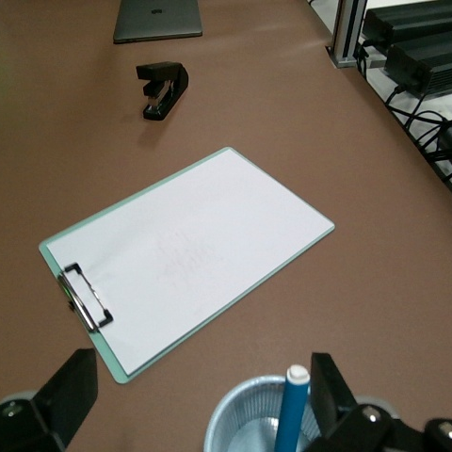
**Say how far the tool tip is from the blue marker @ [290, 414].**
10.4 centimetres from the fingertips.

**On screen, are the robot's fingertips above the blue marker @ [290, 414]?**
Yes.

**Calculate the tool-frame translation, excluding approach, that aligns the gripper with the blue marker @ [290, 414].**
Move 4.9 centimetres right and 6.8 centimetres down.

